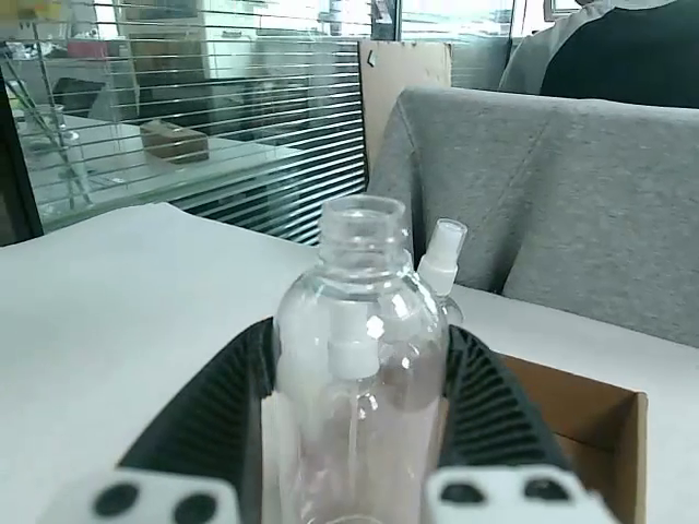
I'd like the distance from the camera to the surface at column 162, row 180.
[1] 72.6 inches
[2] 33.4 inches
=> 2
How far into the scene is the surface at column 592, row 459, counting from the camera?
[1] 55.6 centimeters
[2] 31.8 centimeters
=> 2
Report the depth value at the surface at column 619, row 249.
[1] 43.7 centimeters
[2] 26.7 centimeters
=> 1
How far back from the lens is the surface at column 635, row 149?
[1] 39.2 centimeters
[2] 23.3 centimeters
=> 1
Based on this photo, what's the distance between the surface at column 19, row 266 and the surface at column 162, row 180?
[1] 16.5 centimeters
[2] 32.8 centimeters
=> 2
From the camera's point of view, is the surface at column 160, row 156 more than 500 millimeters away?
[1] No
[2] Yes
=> 2
